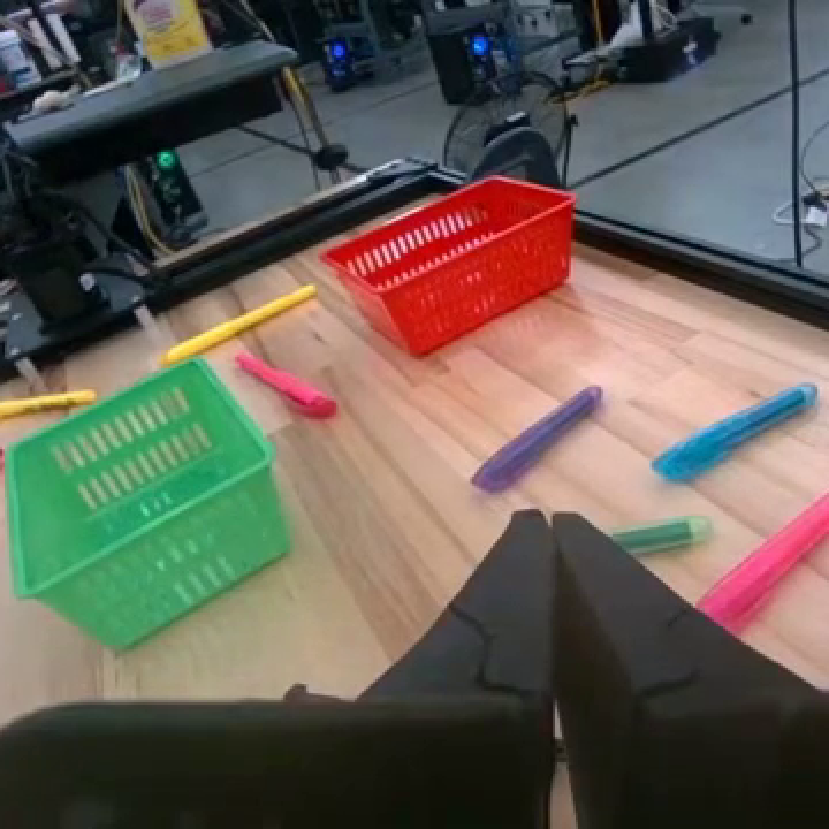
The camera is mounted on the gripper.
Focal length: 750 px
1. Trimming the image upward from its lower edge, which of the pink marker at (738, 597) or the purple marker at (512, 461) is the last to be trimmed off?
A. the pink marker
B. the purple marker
B.
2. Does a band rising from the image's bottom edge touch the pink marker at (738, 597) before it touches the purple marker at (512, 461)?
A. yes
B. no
A.
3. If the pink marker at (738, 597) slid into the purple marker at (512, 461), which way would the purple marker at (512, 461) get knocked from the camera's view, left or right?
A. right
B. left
B.
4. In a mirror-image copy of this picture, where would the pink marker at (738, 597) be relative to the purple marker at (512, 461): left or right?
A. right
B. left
B.
